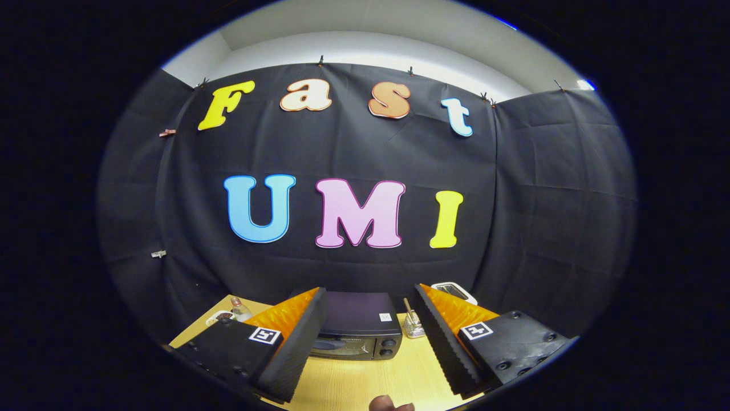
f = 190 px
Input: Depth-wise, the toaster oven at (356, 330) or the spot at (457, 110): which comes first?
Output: The toaster oven at (356, 330)
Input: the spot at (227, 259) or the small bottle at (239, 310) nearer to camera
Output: The small bottle at (239, 310)
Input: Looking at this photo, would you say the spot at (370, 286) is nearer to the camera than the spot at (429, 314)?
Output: No
